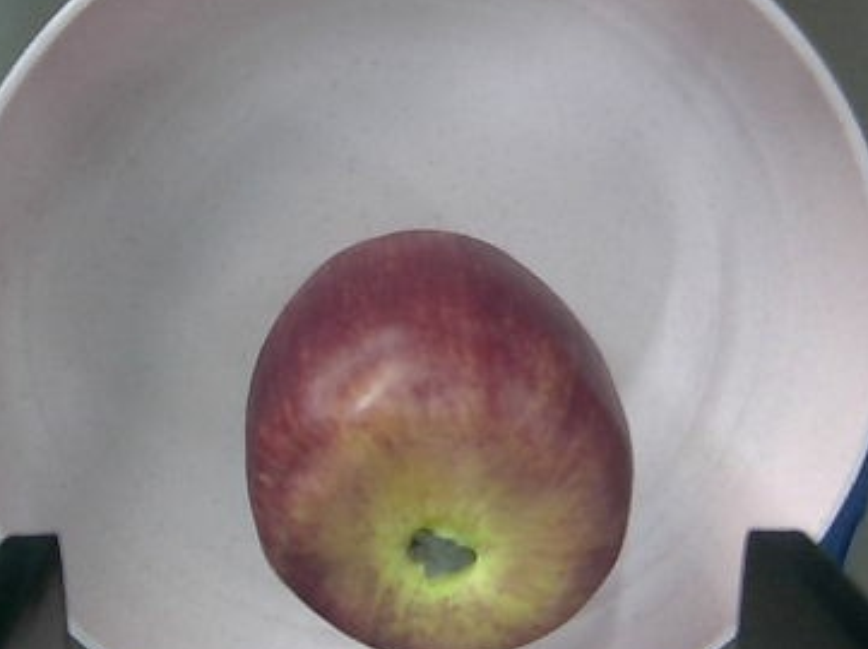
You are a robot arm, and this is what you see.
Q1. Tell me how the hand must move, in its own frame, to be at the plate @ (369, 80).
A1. Left by 0.3 cm, then up by 6.6 cm, then forward by 9.0 cm.

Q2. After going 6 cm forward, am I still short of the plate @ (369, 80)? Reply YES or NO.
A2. YES.

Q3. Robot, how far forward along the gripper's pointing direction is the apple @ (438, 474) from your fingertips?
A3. 2.6 cm.

